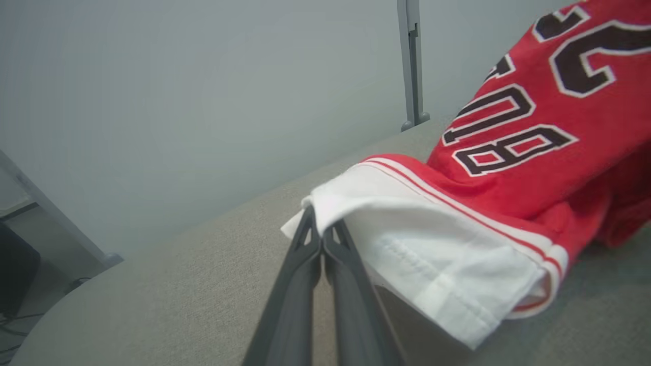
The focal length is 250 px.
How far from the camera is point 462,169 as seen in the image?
0.547ft

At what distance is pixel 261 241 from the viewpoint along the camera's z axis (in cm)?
30.6

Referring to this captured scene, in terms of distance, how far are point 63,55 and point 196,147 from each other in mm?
282

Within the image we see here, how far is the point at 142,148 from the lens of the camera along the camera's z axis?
556mm

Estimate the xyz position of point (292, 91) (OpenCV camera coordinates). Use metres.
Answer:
(-0.081, -0.255, 0.624)

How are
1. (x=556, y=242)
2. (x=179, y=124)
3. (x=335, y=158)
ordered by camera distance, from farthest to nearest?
(x=335, y=158), (x=179, y=124), (x=556, y=242)

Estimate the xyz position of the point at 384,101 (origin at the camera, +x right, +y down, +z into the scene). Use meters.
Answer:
(0.175, -0.271, 0.733)

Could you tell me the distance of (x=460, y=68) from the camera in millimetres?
780

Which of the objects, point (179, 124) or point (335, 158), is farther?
point (335, 158)

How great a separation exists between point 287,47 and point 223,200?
0.419 m

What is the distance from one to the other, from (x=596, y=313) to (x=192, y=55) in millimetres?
691

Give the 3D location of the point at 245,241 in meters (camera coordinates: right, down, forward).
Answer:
(-0.100, 0.060, 0.315)

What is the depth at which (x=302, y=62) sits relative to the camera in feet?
1.971

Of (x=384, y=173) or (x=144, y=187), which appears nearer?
(x=384, y=173)

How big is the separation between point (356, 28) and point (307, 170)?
38.4 cm

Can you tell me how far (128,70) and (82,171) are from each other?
249 millimetres

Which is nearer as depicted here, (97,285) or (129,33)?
(97,285)

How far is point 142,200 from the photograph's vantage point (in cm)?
60.9

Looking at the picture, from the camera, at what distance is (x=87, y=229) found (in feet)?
1.940

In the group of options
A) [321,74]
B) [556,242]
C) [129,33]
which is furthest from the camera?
[321,74]

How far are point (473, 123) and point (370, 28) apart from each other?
577 millimetres

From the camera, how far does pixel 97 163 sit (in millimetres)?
537

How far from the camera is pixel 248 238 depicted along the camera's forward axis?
319mm
